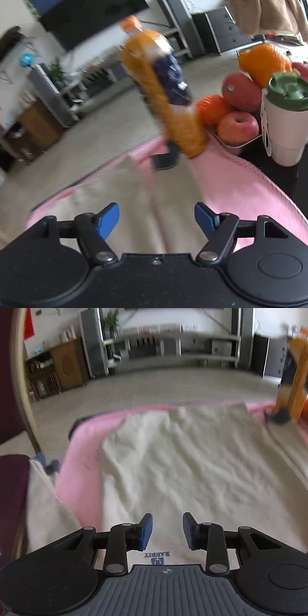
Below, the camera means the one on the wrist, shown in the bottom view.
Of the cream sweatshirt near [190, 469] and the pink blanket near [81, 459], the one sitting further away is the pink blanket.
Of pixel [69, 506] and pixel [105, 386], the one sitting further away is pixel [105, 386].
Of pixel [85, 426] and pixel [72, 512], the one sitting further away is pixel [85, 426].
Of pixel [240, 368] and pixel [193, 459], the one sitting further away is pixel [240, 368].
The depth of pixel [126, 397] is 145 cm.
